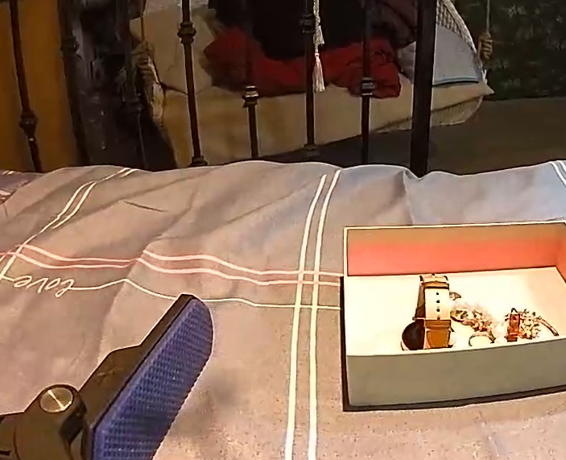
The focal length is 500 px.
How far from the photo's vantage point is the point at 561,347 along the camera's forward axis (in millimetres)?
268

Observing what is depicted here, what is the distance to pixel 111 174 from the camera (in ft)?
2.04

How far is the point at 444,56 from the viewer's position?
148.0 centimetres

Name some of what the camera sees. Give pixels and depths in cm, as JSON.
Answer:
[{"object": "open grey box", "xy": [468, 380], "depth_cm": 28.5}, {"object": "brown-strapped watch", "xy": [433, 310], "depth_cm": 30.7}]

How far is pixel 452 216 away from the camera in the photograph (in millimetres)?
493

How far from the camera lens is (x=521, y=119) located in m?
2.14

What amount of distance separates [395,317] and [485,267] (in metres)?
0.10

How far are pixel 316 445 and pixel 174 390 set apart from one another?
0.20 m

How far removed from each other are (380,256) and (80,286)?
268mm

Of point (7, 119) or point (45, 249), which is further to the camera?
point (7, 119)

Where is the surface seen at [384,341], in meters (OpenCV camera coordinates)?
(0.072, 0.084, 0.355)

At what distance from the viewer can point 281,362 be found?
0.34m

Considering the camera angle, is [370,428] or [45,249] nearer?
[370,428]

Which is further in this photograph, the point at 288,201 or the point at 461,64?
the point at 461,64

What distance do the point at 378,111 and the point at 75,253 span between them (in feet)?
3.72

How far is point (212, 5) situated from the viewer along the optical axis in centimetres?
156.0

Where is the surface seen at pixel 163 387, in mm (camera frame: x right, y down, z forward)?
(-26, 33, 98)

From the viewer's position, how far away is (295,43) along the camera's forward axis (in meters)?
1.46
